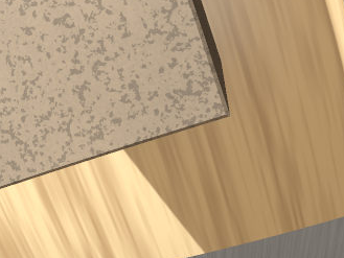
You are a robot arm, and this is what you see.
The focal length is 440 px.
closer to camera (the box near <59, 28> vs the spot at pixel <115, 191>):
The box near <59, 28>.
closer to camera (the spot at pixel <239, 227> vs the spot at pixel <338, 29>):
The spot at pixel <338, 29>.
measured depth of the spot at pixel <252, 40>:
180 mm.
